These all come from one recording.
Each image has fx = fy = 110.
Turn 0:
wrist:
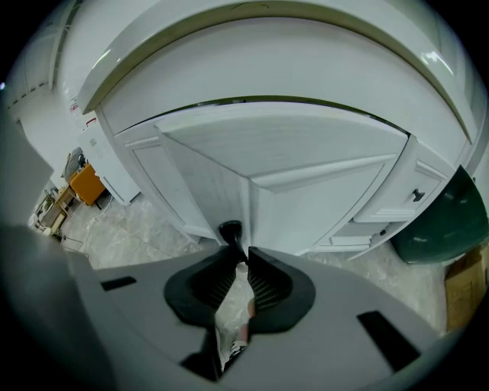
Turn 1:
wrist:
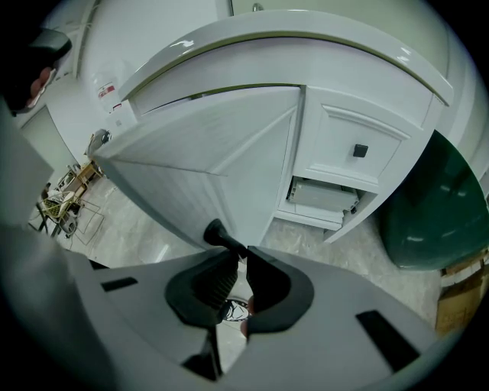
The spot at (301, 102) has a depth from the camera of 18 cm.
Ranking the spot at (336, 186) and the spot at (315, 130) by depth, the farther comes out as the spot at (336, 186).
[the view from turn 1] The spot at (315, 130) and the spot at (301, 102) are 7 cm apart.
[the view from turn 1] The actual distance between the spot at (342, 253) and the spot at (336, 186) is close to 48 cm.
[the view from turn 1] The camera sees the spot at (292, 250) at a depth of 57 cm.
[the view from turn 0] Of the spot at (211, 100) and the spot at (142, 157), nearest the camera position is the spot at (211, 100).
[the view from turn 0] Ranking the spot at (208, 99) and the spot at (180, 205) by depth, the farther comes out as the spot at (180, 205).
